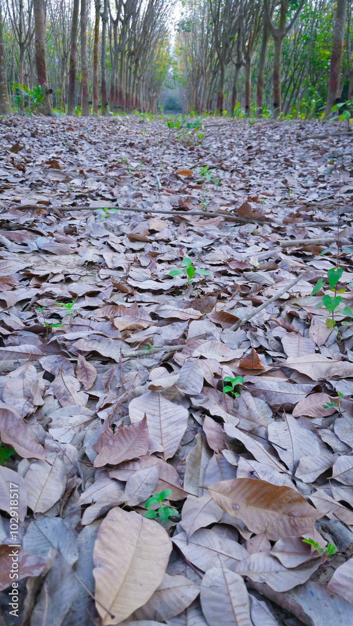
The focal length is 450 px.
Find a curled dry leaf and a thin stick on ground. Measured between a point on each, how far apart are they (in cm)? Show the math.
Curled dry leaf: pixel (266, 507), depth ≈ 57.1 cm
Thin stick on ground: pixel (265, 303), depth ≈ 93.9 cm
Gap across the image ≈ 27.8 cm
Depth gap = 93.9 - 57.1 = 36.8 cm
Distance = √(gap across the image² + depth gap²) = √(27.8² + 36.8²) = 46.1 cm
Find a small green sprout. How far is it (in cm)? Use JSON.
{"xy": [189, 270], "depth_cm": 101.6}
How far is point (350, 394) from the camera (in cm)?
73.3
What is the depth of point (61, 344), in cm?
84.3
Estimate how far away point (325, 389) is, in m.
0.760
